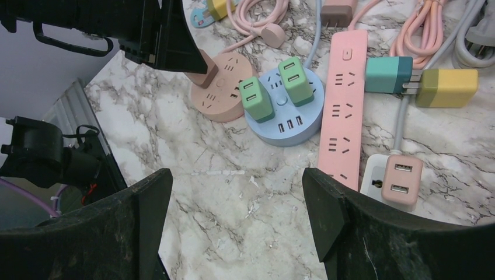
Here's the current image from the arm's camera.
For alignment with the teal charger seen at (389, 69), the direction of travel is right.
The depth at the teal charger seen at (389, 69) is 0.274 m.
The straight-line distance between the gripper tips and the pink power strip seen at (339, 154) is 0.166 m.
